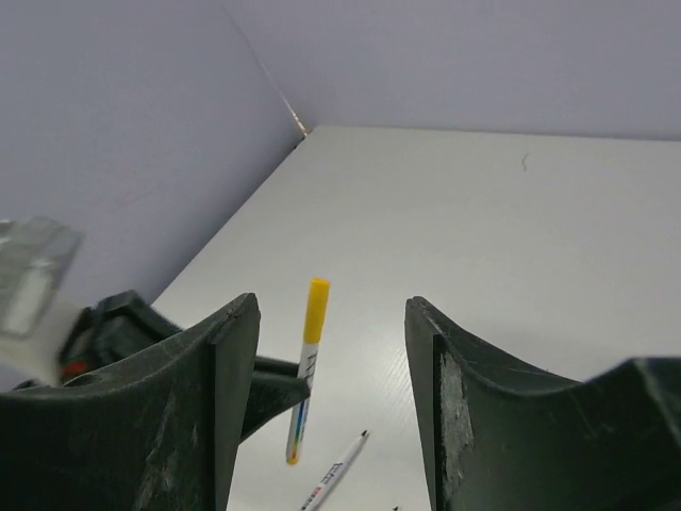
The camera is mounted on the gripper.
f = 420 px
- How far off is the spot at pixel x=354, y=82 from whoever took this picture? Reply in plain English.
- The distance between the lens and the spot at pixel x=354, y=82 is 735 mm.
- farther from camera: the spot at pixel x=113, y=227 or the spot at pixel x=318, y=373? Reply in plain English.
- Comparing the spot at pixel x=318, y=373 and the spot at pixel x=113, y=227, the more distant object is the spot at pixel x=113, y=227.
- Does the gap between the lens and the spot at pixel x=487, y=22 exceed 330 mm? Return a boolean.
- true
